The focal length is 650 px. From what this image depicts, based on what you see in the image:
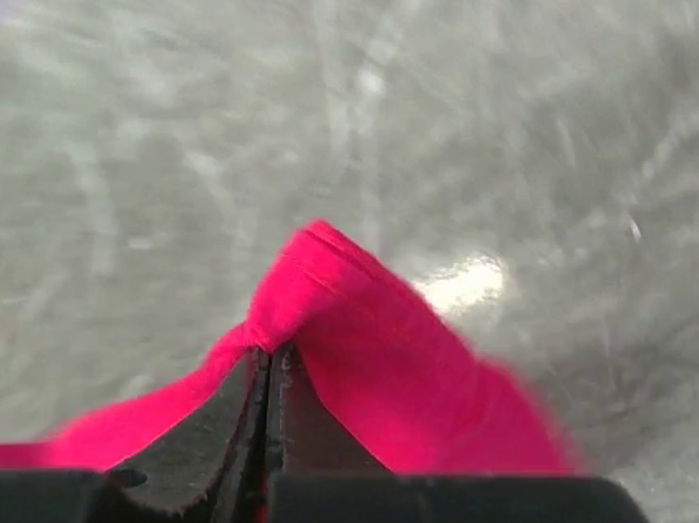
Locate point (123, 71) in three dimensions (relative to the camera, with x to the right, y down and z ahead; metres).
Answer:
(-0.191, -0.160, 0.540)

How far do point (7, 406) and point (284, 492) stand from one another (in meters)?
0.671

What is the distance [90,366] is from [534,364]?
14.71 inches

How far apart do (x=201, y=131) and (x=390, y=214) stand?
0.569 feet

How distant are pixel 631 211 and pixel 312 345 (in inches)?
10.03

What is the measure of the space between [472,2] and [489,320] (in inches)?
7.56

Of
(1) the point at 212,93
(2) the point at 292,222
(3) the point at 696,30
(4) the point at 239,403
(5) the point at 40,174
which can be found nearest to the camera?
(4) the point at 239,403

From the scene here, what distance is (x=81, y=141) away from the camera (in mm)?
562

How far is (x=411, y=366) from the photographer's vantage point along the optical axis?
0.191 meters

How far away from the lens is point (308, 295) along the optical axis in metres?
0.167

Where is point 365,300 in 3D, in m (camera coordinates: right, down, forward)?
(0.004, 0.010, 0.175)

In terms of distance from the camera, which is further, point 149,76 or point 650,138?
point 149,76

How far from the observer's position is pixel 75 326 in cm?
55.9

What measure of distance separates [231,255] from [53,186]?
21.6cm

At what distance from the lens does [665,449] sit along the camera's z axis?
34.9 centimetres

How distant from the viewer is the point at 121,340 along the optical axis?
533mm

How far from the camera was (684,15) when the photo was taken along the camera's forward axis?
1.157 feet

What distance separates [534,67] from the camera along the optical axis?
0.387 m

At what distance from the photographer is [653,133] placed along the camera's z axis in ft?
1.172

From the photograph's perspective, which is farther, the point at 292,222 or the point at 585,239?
the point at 292,222

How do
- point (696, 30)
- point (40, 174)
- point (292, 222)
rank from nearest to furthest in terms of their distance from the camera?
point (696, 30) → point (292, 222) → point (40, 174)

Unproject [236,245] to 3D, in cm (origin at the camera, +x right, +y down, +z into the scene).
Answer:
(-8.5, -1.1, 48.0)

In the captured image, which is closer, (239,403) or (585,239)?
(239,403)
